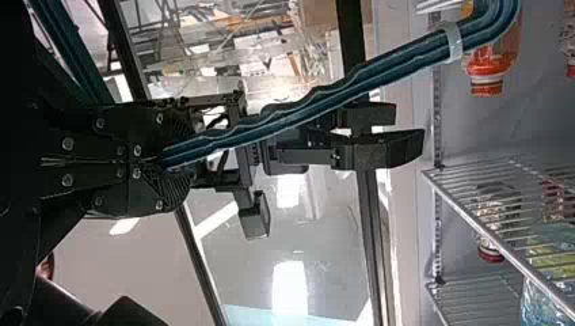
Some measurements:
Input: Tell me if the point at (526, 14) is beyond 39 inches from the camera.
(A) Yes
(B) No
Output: (B)
